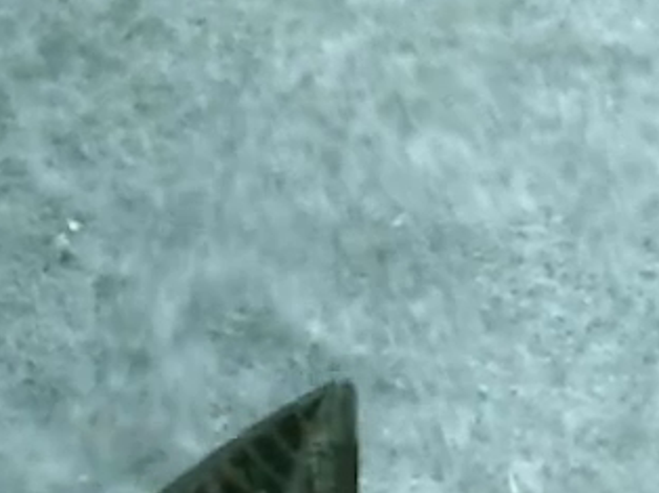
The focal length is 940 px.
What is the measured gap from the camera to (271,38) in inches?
5.15

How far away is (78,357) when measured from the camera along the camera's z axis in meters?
0.130

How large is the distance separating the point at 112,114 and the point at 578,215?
65mm

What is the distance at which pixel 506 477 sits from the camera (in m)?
0.129

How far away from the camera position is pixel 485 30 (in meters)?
0.131

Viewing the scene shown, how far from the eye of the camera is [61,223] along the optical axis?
13.0 cm

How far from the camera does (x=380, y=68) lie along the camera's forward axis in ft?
0.429

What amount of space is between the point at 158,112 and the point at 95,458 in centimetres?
4.7

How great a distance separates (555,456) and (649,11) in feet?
0.212

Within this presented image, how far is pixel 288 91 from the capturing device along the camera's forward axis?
0.429 ft

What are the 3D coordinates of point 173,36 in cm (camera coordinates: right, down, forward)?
(-2.1, -2.8, 13.1)

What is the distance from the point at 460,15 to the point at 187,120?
0.132 ft

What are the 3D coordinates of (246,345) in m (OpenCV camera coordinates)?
(-0.011, 0.013, 0.130)

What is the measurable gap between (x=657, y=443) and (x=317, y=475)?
52 mm

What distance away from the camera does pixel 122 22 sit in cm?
13.1

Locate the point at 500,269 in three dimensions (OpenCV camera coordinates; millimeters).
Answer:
(24, 3, 130)

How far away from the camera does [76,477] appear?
130 mm
